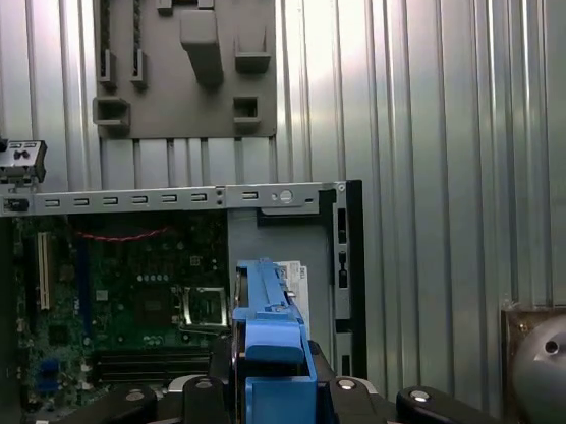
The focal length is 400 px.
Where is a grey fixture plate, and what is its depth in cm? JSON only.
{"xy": [183, 45], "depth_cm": 33.0}
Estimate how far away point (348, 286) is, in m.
0.303
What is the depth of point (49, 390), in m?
0.456
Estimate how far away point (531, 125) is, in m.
0.470
